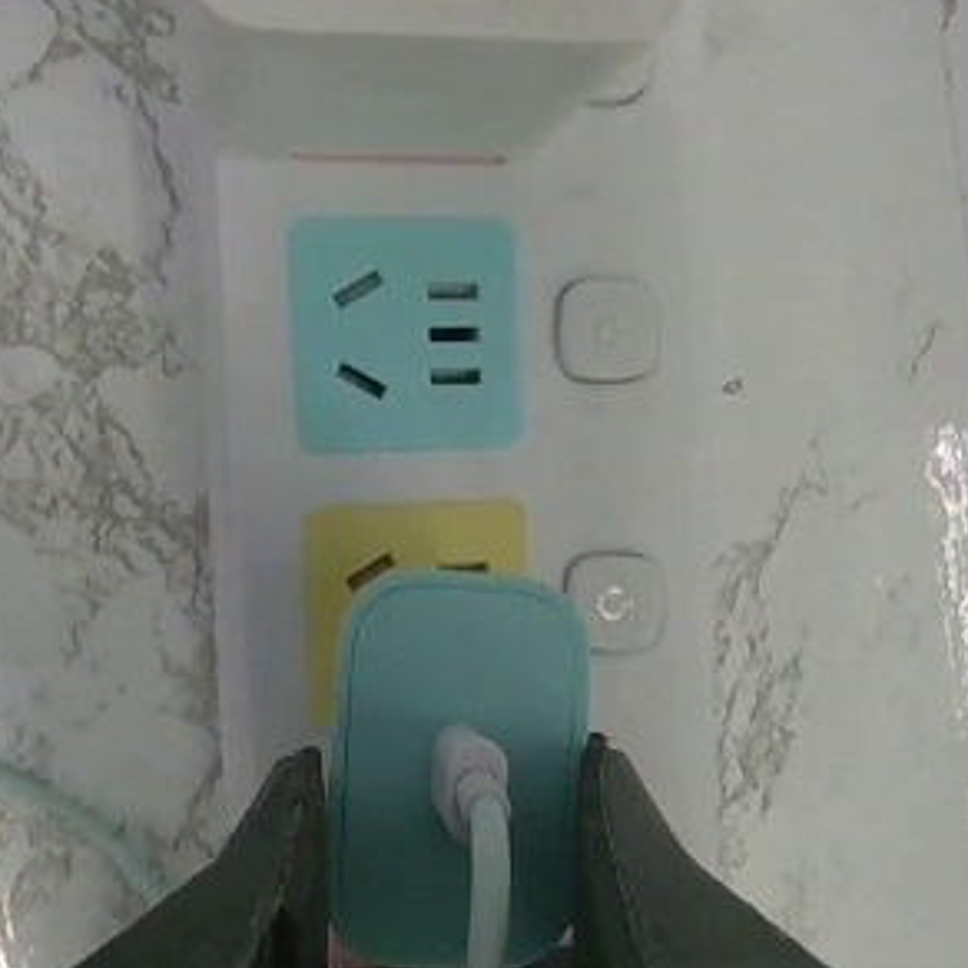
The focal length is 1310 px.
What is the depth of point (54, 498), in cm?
21.2
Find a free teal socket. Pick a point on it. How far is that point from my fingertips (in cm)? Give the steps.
Where the fingertips would meet: at (462, 786), depth ≈ 14.9 cm
Free teal socket: at (402, 303), depth ≈ 19.2 cm
Ahead = object depth - fingertip depth = 19.2 - 14.9 = 4.3 cm
Right of the fingertips ≈ -0.9 cm
Down from the fingertips ≈ -6.6 cm
Straight-line distance = √(ahead² + right² + down²) = √(4.3² + (-0.9)² + (-6.6)²) = 7.9 cm
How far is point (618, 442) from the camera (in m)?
0.203
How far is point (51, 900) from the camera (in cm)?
21.9
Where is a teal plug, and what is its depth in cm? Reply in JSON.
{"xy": [439, 651], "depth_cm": 13.9}
